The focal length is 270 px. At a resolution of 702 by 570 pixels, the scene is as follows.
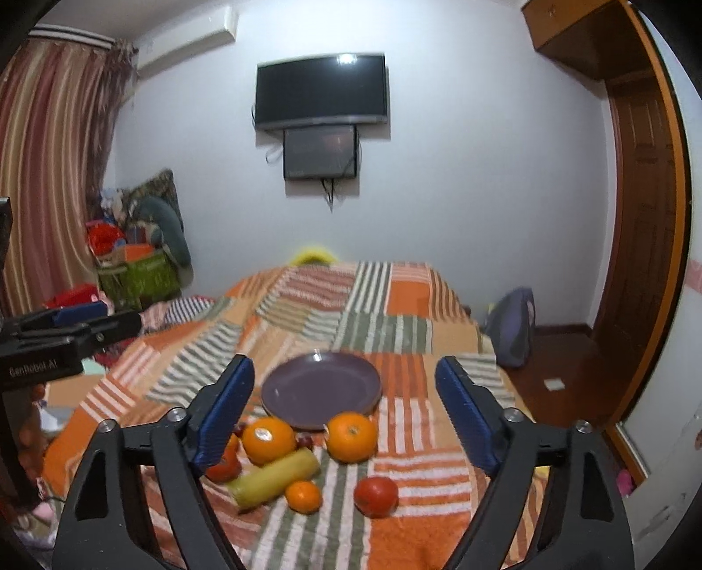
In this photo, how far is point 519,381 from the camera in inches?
45.86

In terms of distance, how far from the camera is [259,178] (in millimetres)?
1420

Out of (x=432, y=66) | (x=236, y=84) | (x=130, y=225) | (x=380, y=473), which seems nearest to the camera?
(x=380, y=473)

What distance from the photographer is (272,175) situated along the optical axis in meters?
1.409

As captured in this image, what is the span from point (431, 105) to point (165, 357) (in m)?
1.603

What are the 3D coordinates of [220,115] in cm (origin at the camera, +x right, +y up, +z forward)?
(-75.1, 107.3, 129.0)

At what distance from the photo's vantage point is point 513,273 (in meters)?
1.458

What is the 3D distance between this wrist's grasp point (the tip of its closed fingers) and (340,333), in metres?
0.496

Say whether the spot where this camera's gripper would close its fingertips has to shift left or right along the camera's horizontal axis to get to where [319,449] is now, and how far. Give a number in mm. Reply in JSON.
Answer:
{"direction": "left", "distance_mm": 31}

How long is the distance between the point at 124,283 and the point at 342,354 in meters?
1.497

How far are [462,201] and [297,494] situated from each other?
4.970ft

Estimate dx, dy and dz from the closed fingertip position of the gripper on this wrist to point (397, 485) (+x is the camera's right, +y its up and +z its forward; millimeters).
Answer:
(55, -165, 94)

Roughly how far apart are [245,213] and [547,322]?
7.122 ft

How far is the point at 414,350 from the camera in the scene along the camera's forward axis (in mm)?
571

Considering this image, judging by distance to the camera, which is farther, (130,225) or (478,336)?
(130,225)

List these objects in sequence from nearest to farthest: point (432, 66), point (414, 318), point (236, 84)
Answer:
point (414, 318)
point (432, 66)
point (236, 84)

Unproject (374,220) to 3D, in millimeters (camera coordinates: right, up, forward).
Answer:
(169, 384, 1446)

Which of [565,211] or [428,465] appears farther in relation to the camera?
[565,211]

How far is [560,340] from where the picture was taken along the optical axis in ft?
4.819

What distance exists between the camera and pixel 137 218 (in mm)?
1339

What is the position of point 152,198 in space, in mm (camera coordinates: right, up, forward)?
(-1221, 587, 1351)

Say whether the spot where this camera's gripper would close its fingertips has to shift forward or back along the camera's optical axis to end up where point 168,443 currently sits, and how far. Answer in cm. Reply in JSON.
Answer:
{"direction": "back", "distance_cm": 6.7}

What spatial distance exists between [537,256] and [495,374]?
54.79 inches

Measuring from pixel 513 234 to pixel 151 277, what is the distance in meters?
2.211

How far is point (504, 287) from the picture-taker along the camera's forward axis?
1.496 meters

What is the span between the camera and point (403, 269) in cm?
85.2

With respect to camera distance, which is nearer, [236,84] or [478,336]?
[478,336]
